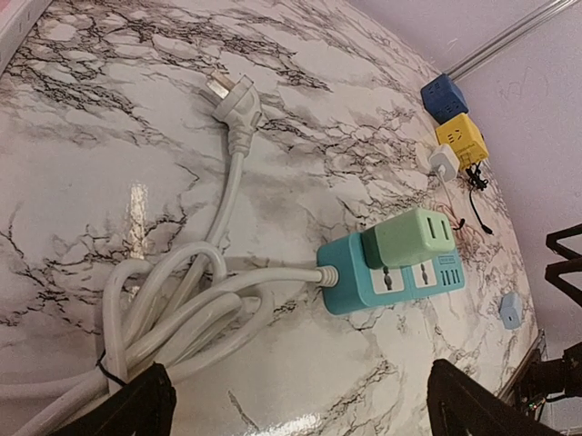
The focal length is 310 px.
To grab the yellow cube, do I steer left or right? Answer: Right.
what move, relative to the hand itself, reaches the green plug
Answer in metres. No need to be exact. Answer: Right: 0.06m, up: 0.01m and forward: 0.08m.
